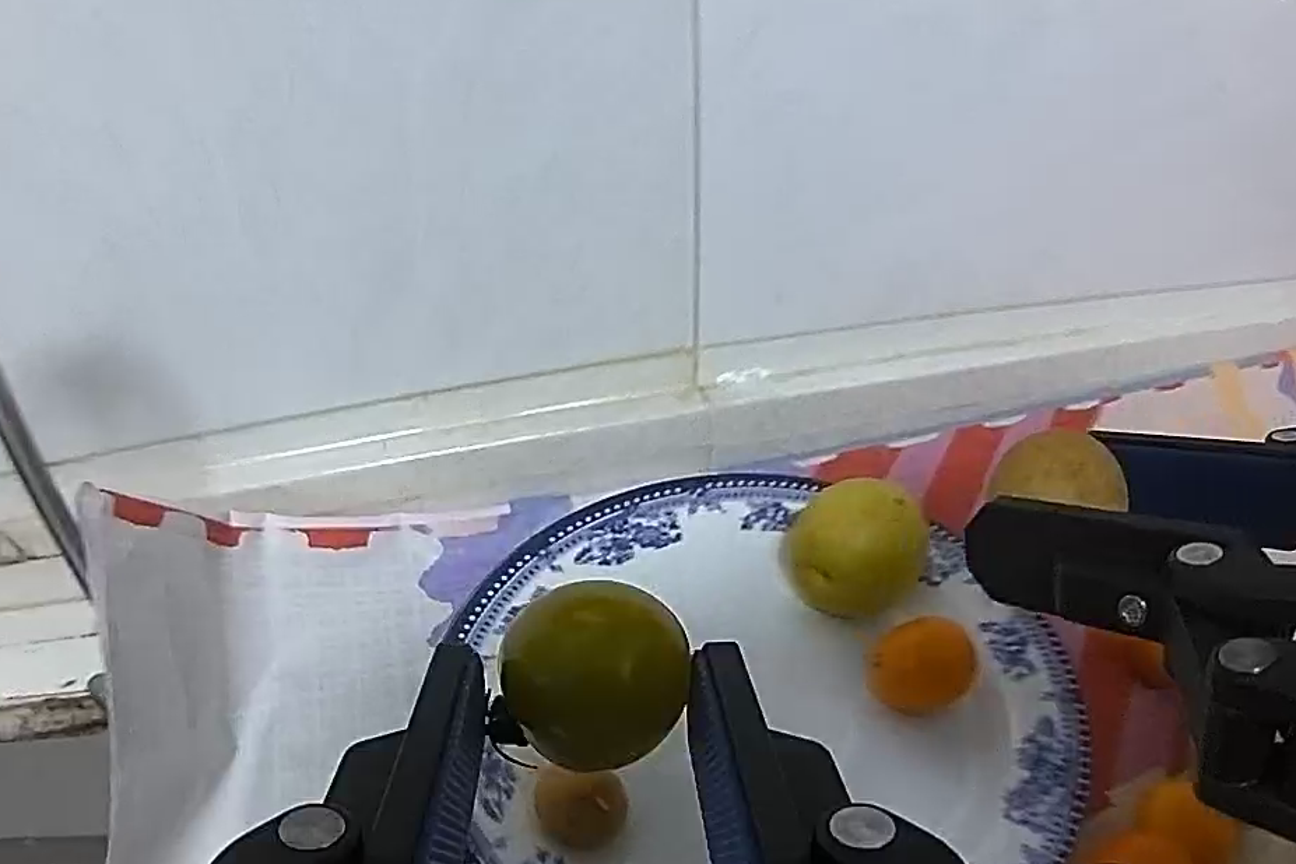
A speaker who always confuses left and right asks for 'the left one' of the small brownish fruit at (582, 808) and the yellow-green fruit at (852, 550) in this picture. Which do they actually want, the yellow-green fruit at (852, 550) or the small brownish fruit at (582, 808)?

the yellow-green fruit

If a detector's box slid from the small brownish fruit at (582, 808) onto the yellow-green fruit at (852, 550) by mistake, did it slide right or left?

right

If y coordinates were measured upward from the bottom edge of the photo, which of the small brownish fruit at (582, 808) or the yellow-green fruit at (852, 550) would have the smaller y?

the small brownish fruit

